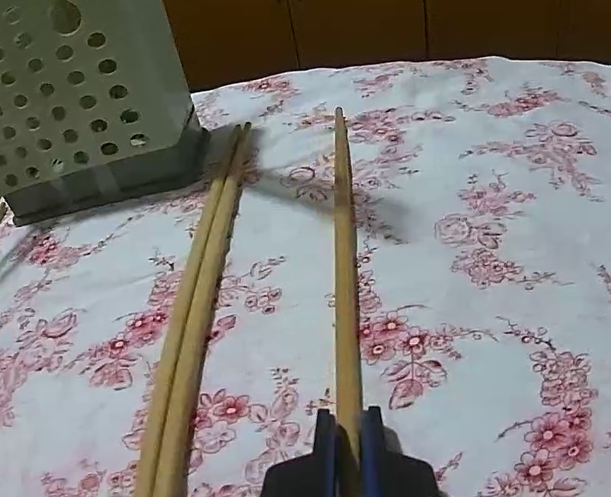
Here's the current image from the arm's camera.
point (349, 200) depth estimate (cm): 20.3
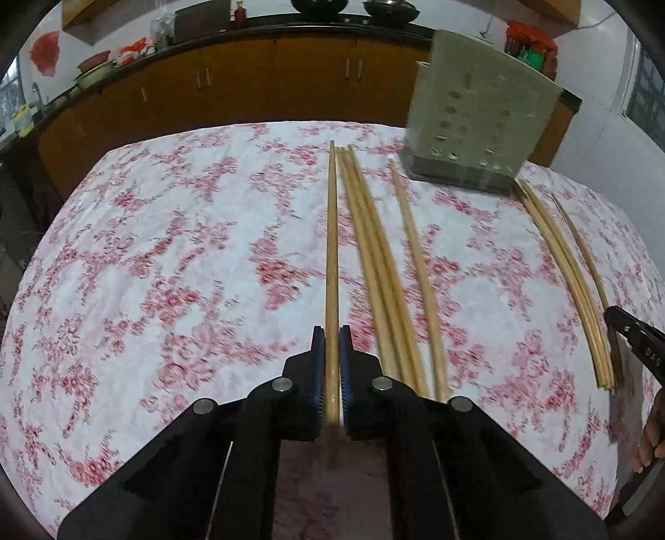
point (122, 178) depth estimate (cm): 21.2
